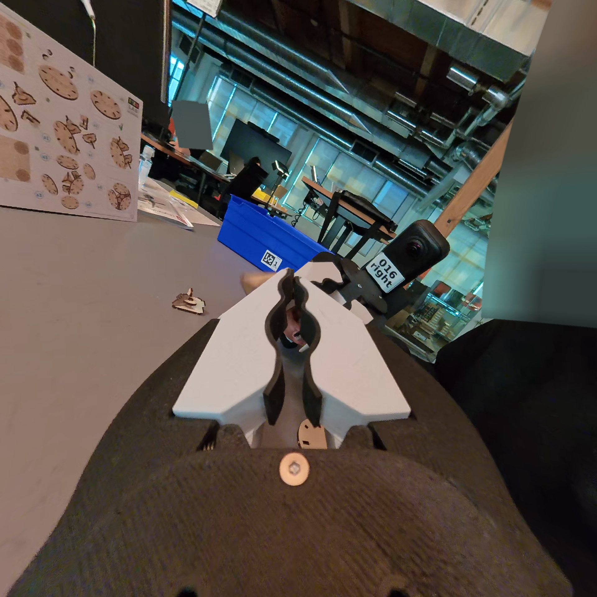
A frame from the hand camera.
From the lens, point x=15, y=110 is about 0.237 m away.
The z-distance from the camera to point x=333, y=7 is 3.206 m.
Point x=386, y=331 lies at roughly 3.917 m from the camera.
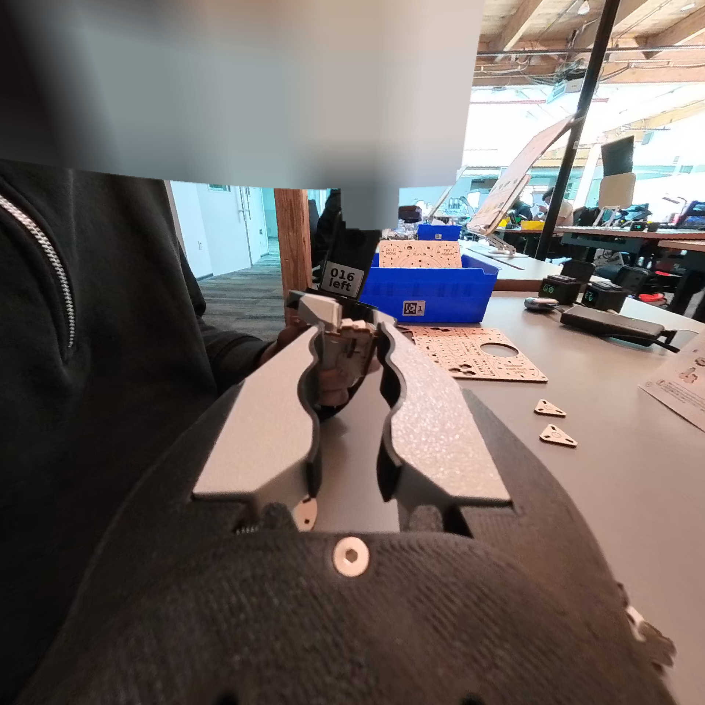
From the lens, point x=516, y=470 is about 0.068 m away.
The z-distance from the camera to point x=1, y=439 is 0.156 m.
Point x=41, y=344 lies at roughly 0.176 m from the camera.
